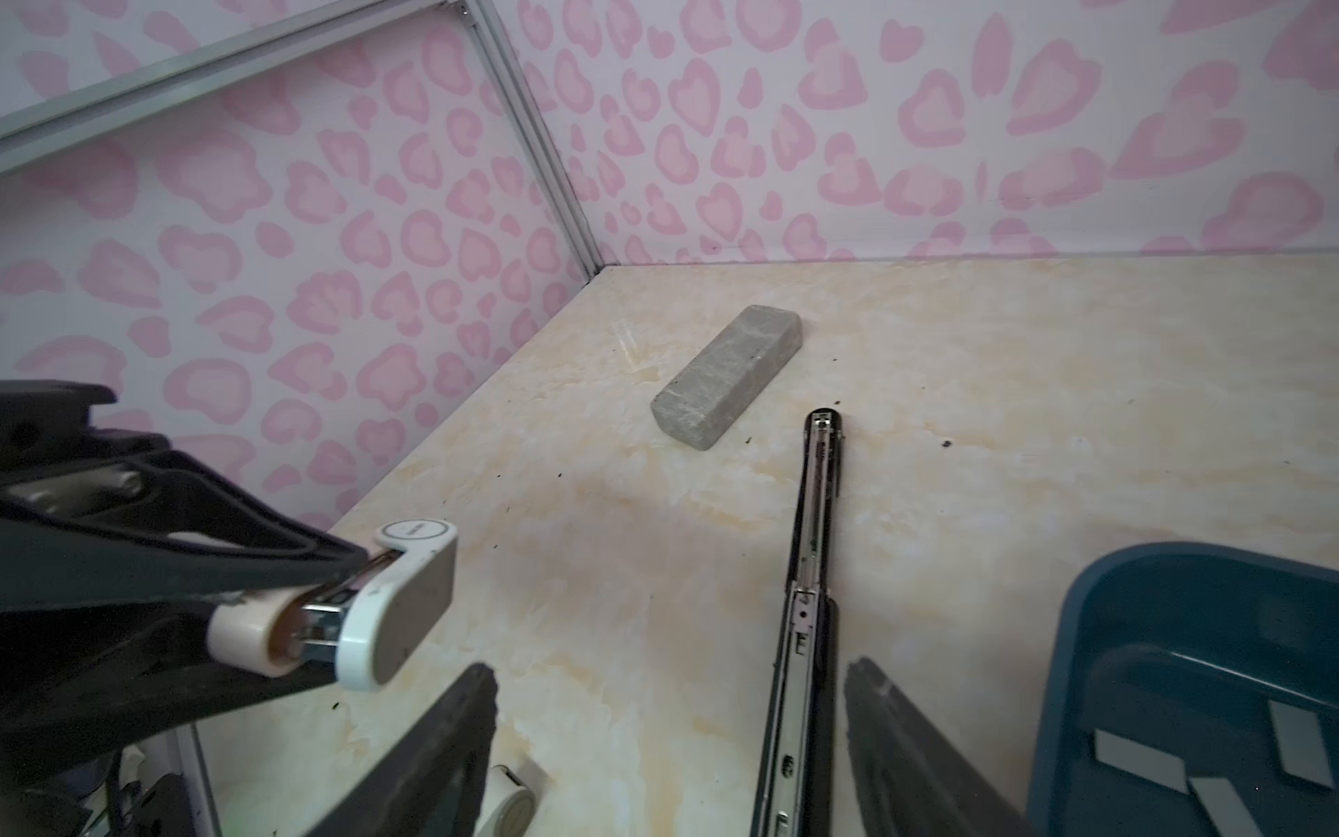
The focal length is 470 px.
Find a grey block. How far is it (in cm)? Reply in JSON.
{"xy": [727, 374], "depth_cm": 42.7}
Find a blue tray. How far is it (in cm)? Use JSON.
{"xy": [1072, 653], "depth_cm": 18.0}
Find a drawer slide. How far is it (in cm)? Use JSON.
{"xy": [811, 566], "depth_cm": 28.6}
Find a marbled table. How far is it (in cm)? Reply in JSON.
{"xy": [1015, 405], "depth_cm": 34.1}
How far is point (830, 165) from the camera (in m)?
0.528
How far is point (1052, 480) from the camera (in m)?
0.295
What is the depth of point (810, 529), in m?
0.302
